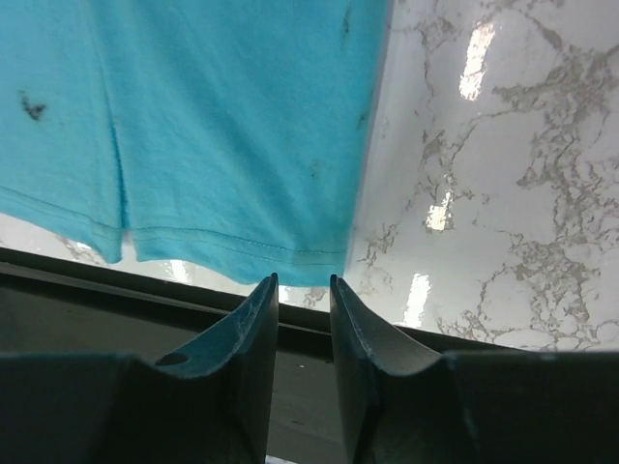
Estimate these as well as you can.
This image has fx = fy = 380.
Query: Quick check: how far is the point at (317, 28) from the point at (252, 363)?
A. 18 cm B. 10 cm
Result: B
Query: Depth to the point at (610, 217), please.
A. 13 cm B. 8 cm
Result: A
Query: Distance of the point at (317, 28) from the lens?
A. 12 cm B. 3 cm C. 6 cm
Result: A
